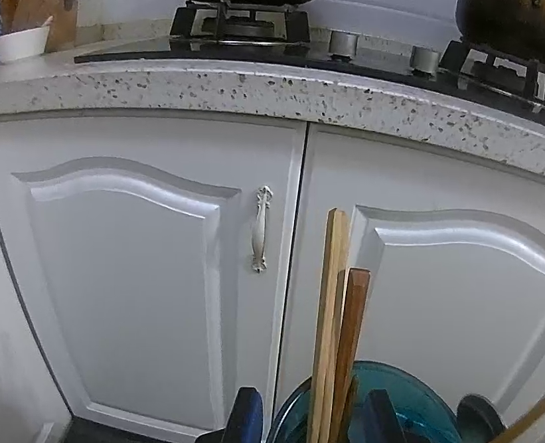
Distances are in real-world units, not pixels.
distance the spot at 171,20 to the spot at 117,240: 25 inches.
the spot at 445,407 camera distance: 8 inches.
real distance the spot at 445,407 to the spot at 234,231: 13 inches.
point-to-point distance the spot at 354,64–the spot at 409,214: 7 inches.
